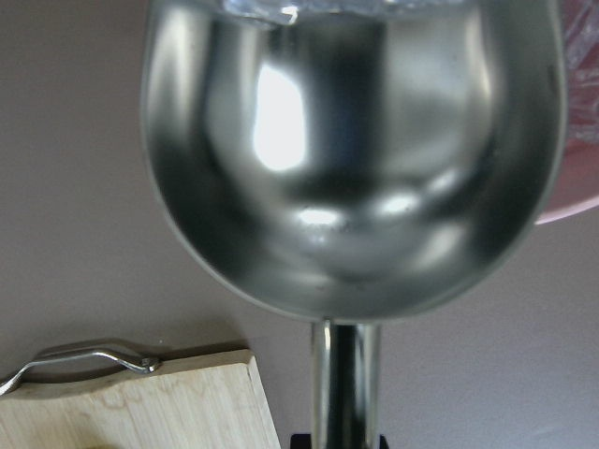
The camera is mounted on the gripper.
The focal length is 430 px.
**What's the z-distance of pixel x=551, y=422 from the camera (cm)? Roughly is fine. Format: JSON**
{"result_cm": 28}

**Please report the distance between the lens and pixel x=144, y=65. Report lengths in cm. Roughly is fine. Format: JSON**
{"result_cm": 23}

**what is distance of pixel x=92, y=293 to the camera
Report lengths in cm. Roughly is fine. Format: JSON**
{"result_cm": 27}

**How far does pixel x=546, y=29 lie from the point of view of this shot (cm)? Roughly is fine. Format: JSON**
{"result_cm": 13}

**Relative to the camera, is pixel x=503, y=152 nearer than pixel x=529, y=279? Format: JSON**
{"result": true}

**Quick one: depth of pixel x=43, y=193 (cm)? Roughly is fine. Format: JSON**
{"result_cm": 26}

